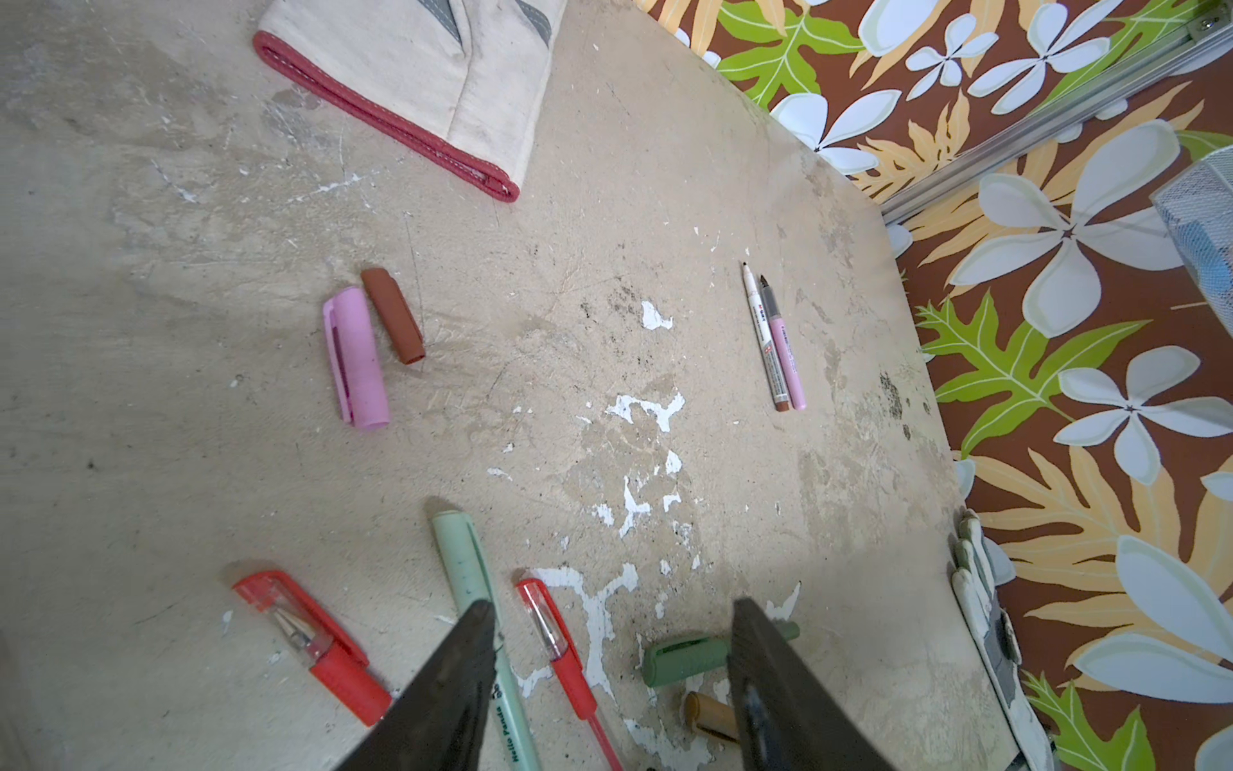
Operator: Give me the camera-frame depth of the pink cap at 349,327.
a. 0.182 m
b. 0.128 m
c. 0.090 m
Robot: a
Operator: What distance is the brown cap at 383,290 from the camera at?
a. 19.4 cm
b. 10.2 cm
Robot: a
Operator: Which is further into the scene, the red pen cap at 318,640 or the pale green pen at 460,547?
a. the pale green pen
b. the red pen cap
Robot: a
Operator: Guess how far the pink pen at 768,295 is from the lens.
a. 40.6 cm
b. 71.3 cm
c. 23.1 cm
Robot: a
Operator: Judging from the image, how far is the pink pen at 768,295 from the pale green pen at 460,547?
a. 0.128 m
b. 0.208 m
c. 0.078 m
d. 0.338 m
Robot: d
